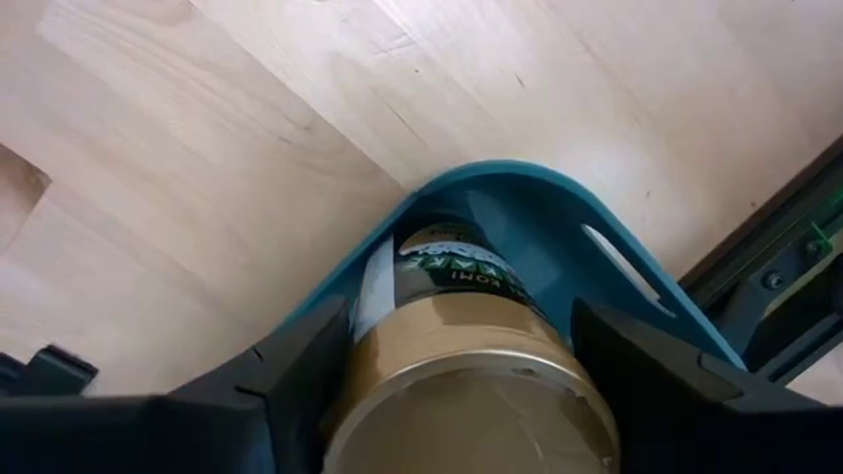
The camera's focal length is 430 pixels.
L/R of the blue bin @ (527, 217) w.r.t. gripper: right
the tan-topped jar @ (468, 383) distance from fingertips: 37 mm
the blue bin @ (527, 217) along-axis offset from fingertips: 90 mm
